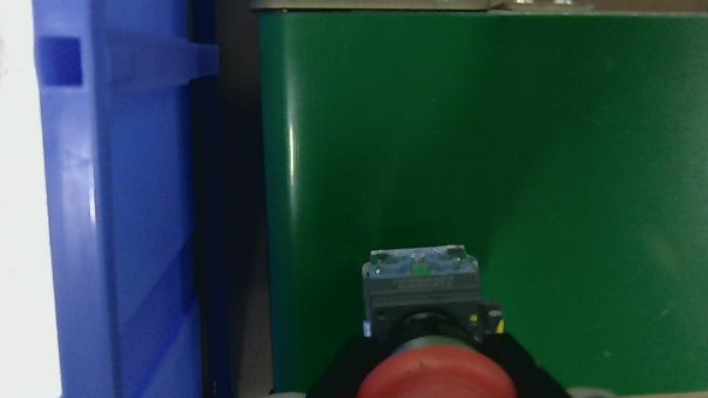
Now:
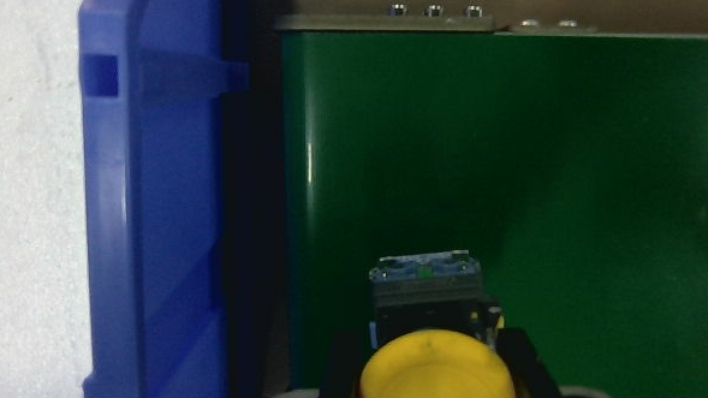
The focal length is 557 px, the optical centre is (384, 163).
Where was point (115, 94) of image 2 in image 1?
[79, 82]
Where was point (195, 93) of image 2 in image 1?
[165, 78]
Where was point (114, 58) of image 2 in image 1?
[76, 41]
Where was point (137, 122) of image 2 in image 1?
[105, 114]
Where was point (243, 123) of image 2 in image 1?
[214, 109]
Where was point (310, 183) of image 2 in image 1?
[293, 175]
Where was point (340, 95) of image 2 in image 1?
[325, 79]
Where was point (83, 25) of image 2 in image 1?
[38, 3]
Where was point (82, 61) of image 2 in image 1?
[38, 45]
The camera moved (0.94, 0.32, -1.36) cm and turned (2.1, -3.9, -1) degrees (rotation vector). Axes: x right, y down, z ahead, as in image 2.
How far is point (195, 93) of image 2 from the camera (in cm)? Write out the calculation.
Same point in image 1: (165, 78)
Lens distortion: small
Without the rotation = (165, 78) rotated by (-2.1, 3.9, 1) degrees = (210, 97)
Parallax in x = 210 - 195 = 15 px
Pixels from centre = 210 - 384 = -174 px
Depth = (focal length × move right - pixels from centre × move ahead) / parallax = (557 × 0.94 - (-174) × (-1.36)) / 15 = (523.58 - 236.64) / 15 = 286.94 / 15 = 19.1 cm
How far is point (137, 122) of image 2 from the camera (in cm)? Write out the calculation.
Same point in image 1: (105, 114)
Lens distortion: small
Without the rotation = (105, 114) rotated by (-2.1, 3.9, 1) degrees = (152, 131)
Parallax in x = 152 - 137 = 15 px
Pixels from centre = 152 - 384 = -232 px
Depth = (focal length × move right - pixels from centre × move ahead) / parallax = (557 × 0.94 - (-232) × (-1.36)) / 15 = (523.58 - 315.52) / 15 = 208.06 / 15 = 13.9 cm
